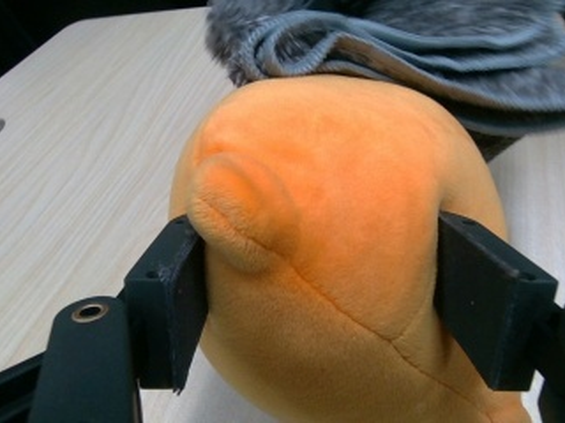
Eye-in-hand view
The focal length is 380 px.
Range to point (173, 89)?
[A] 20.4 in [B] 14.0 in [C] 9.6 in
B
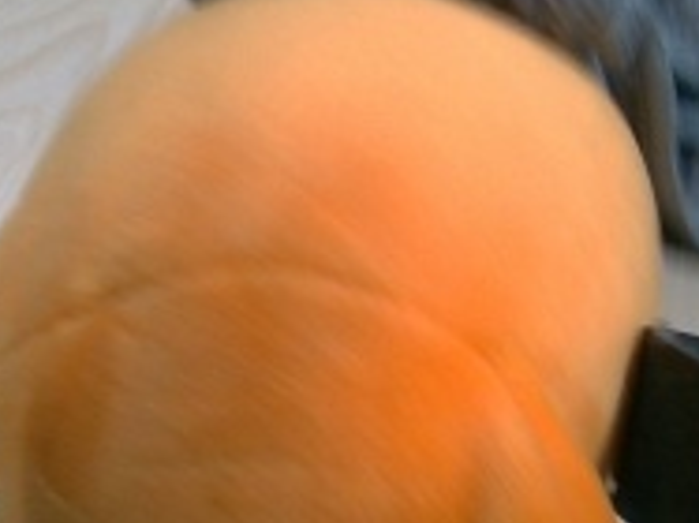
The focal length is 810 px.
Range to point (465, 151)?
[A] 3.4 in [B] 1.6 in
A
